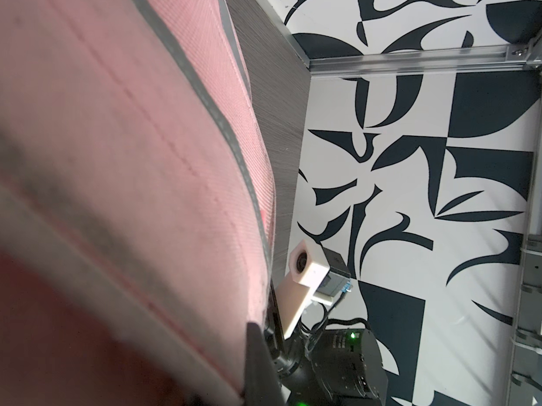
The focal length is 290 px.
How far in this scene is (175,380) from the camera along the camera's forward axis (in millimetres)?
74

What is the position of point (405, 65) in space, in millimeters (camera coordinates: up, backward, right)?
(290, -681, 294)

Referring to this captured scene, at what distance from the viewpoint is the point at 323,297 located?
11.18 inches

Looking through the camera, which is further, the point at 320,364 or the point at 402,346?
the point at 402,346

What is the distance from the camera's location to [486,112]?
641mm

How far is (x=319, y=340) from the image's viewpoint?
1.062ft

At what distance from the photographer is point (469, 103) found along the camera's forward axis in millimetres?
652

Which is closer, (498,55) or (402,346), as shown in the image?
(498,55)

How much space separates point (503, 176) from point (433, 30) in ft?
0.967

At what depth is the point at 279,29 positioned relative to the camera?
0.563 metres

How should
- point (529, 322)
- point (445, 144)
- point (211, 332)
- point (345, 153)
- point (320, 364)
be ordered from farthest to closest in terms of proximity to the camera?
point (345, 153) > point (445, 144) > point (529, 322) > point (320, 364) > point (211, 332)

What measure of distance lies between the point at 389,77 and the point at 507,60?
0.662ft

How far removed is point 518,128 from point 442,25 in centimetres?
23.7

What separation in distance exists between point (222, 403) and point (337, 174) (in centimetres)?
71.4

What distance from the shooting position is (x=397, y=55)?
2.228ft

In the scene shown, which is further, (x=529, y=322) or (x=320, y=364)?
(x=529, y=322)

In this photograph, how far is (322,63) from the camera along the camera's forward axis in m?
0.733

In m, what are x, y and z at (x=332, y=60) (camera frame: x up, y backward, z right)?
(0.331, -0.727, 0.147)

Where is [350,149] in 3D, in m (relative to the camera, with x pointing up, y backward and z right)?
(0.126, -0.740, 0.188)

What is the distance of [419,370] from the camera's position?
2.274 ft

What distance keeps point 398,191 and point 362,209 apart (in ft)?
0.276

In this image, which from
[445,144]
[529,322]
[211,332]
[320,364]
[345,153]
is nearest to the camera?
[211,332]

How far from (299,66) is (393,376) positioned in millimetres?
660
